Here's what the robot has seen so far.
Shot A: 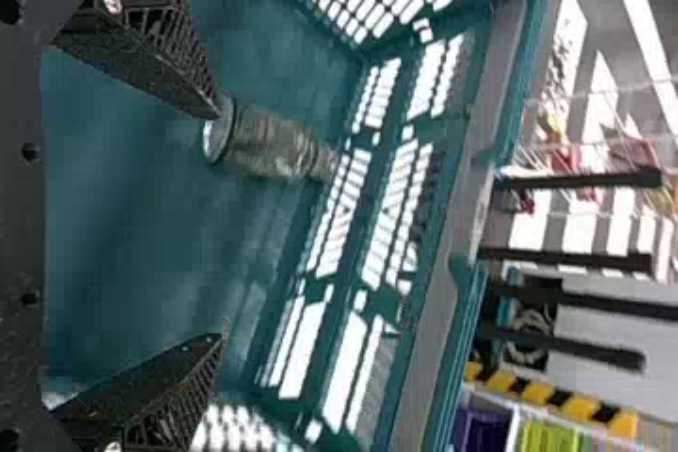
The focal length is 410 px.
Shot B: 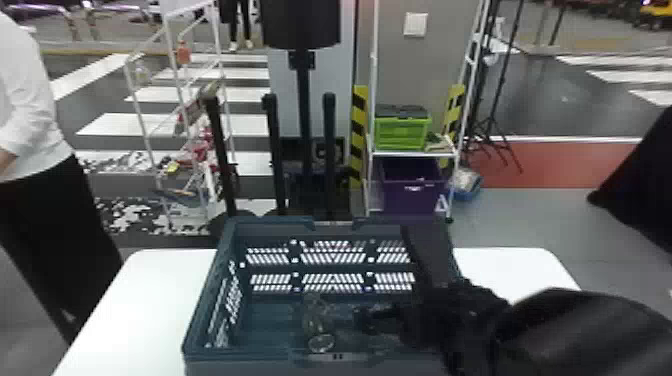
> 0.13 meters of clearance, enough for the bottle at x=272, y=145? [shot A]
yep
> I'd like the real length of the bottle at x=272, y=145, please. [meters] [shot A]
roughly 0.146 meters
